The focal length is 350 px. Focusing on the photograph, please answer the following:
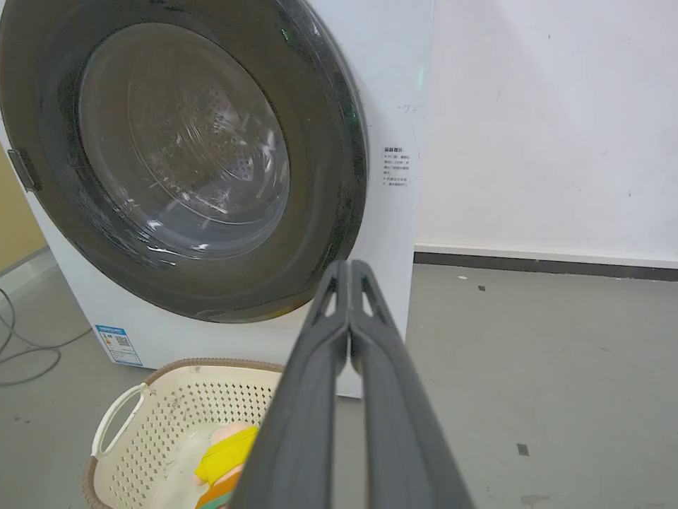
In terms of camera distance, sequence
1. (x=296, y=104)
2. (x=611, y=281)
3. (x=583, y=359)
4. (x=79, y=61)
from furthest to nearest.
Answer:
(x=611, y=281), (x=583, y=359), (x=79, y=61), (x=296, y=104)

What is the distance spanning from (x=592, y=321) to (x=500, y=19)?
2.378ft

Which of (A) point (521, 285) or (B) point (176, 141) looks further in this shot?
(A) point (521, 285)

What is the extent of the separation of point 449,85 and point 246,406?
0.798 m

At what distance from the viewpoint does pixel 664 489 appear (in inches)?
19.77

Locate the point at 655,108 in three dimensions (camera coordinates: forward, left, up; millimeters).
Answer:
(735, -708, 327)

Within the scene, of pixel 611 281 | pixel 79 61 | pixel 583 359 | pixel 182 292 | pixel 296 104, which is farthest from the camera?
pixel 611 281

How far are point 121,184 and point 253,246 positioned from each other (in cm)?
22.3

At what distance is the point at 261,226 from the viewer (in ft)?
1.657

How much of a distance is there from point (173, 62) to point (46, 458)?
2.288 feet

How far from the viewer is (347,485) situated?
543mm

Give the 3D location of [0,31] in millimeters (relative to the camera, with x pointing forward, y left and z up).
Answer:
(372, 389, 256)

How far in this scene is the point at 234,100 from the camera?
0.425 m

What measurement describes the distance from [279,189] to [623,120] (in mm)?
817

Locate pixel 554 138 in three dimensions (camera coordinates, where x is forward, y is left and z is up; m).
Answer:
(0.806, -0.513, 0.277)

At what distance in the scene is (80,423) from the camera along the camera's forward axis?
2.136ft

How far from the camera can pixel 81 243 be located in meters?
0.521

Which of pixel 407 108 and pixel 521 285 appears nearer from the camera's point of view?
pixel 407 108

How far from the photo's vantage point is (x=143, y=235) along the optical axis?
0.532m

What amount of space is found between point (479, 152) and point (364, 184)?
0.613 m

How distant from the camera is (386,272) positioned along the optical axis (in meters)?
0.480

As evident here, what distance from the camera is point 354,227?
1.302 ft

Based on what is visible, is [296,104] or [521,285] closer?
[296,104]
